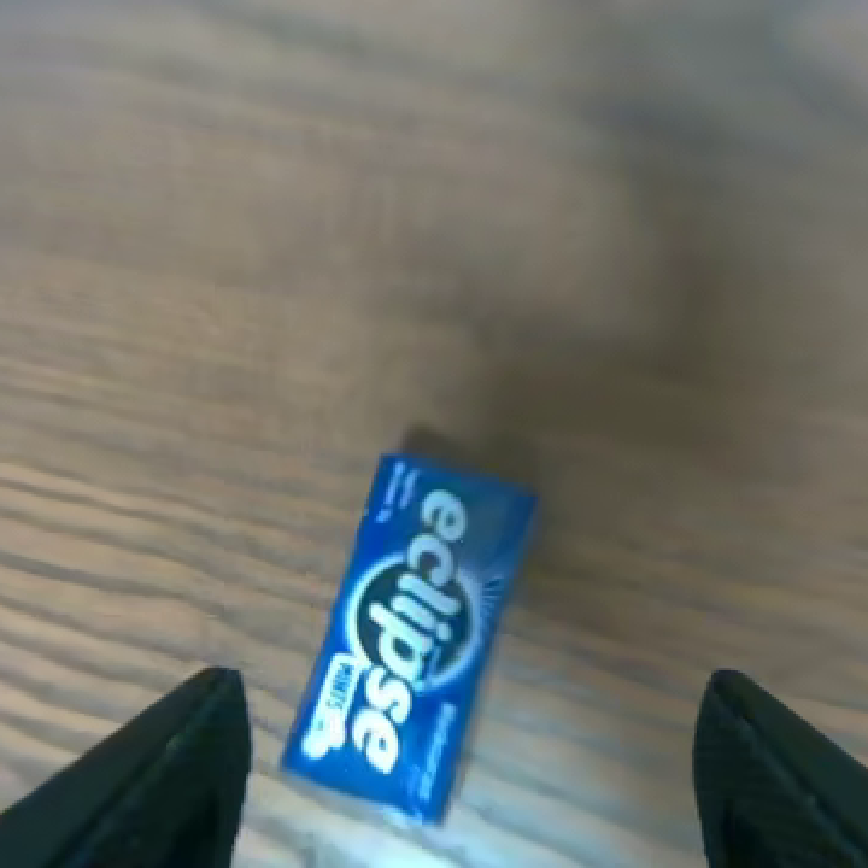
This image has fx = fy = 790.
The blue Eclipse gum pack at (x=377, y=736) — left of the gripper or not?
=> yep
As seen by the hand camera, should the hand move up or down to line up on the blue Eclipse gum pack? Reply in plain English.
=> The gripper should go down.
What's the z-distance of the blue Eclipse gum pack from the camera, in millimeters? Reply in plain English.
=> The blue Eclipse gum pack sits about 173 millimetres away.
